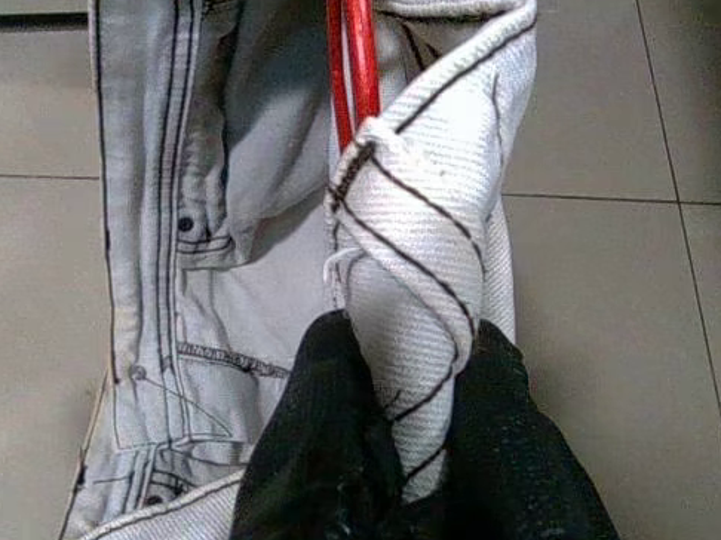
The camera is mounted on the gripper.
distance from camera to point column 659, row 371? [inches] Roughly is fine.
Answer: It's about 25 in away.
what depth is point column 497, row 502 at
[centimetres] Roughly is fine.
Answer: 6 cm.
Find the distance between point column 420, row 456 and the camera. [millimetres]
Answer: I'd estimate 67 mm.
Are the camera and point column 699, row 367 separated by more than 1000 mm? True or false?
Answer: false
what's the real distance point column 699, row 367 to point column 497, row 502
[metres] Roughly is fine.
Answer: Looks like 0.68 m.
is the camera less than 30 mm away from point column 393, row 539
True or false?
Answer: false
